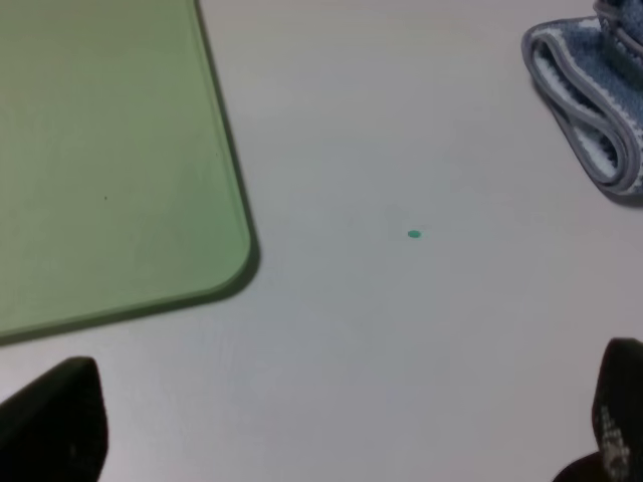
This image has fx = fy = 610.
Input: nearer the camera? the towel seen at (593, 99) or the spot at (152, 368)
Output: the spot at (152, 368)
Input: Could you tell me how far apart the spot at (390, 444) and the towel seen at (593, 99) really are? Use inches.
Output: about 10.7 in
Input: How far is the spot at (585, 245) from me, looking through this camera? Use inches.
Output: about 16.1 in
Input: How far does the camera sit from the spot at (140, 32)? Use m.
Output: about 0.477 m
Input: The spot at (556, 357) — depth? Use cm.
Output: about 36.7 cm
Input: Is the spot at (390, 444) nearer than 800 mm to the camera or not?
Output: yes
